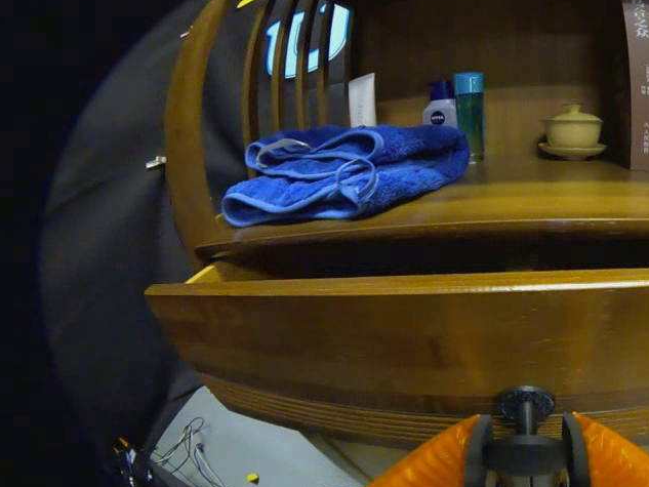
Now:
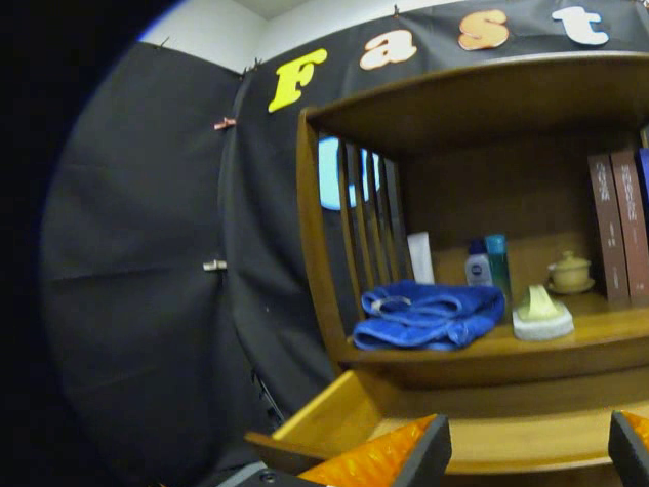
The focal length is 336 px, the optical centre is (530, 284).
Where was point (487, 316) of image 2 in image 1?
[432, 168]
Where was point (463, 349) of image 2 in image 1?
[372, 216]
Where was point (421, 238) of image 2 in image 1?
[365, 80]
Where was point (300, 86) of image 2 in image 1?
out of view
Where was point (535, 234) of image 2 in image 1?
[528, 83]
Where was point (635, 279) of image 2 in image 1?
out of view
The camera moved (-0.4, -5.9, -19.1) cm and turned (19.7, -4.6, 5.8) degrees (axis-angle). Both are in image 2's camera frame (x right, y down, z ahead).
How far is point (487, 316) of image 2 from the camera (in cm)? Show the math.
In image 1: (432, 168)
Lens distortion: too large to triangulate
Estimated depth ≈ 46.4 cm
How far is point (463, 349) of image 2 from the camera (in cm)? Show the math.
In image 1: (372, 216)
Lens distortion: too large to triangulate
Estimated depth ≈ 38.3 cm
